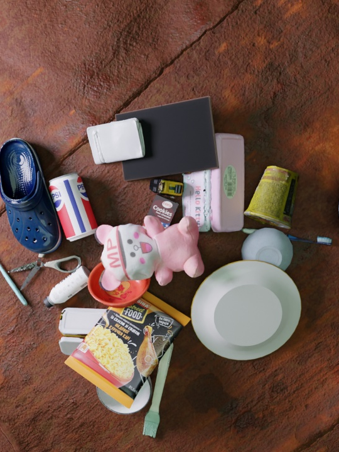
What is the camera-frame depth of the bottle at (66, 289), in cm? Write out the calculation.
Edges: (45, 305), (89, 271)
Actual size across the line of sight ~ 12.1 cm
Apparent size = sqrt((89 - 45)**2 + (305 - 271)**2) = 56 px
Focal length ~ 580 px
Distance from the camera = focal length * actual size / apparent size = 580 * 12.1 / 56 = 125.3 cm
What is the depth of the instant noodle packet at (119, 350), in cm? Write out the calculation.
Edges: (159, 298), (97, 387)
Actual size across the line of sight ~ 22.2 cm
Apparent size = sqrt((159 - 97)**2 + (387 - 298)**2) = 108 px
Distance from the camera = focal length * actual size / apparent size = 580 * 22.2 / 108 = 119.2 cm
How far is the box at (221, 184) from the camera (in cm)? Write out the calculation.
Edges: (216, 133), (216, 232)
Actual size across the line of sight ~ 20.4 cm
Apparent size = 232 - 133 = 99 px
Distance from the camera = focal length * actual size / apparent size = 580 * 20.4 / 99 = 119.5 cm
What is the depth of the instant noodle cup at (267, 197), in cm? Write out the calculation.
Edges: (283, 168), (266, 223)
Actual size across the line of sight ~ 11.7 cm
Apparent size = sqrt((283 - 266)**2 + (223 - 168)**2) = 58 px
Distance from the camera = focal length * actual size / apparent size = 580 * 11.7 / 58 = 117.0 cm
